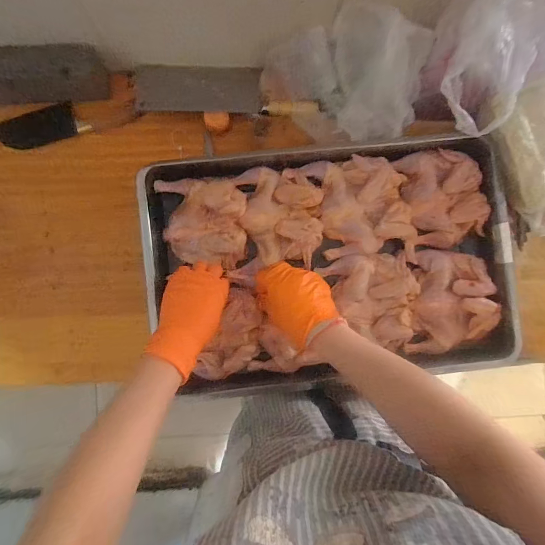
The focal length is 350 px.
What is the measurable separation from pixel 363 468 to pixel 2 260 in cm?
69.7

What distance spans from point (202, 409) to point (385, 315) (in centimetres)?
113.7

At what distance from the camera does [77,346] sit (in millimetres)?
656

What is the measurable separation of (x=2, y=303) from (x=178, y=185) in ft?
1.321

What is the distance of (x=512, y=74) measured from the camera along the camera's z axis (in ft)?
1.655

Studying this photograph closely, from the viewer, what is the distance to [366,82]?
0.577 metres

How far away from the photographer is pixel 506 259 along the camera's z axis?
57.6cm

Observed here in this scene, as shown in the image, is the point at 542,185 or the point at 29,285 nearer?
the point at 542,185

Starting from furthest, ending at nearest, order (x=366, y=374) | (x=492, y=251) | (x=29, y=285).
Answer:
(x=29, y=285)
(x=492, y=251)
(x=366, y=374)

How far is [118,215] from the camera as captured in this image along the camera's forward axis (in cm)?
68.4

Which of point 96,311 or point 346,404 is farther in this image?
point 96,311

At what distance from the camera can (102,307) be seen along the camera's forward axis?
674mm

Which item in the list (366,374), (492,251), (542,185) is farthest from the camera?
(492,251)

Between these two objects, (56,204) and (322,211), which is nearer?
(322,211)

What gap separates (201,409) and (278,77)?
1294 millimetres

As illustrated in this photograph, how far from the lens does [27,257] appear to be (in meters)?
0.651

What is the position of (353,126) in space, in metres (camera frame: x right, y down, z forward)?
(0.135, -0.244, 0.578)

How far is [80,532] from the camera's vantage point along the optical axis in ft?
0.904

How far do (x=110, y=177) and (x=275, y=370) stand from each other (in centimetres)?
48.7

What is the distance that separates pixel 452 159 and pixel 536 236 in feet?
0.700

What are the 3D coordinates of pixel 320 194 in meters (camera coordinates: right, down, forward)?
(0.080, -0.131, 0.577)

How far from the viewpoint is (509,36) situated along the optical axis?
1.483ft

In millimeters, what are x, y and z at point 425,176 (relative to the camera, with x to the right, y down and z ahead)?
(257, -160, 580)
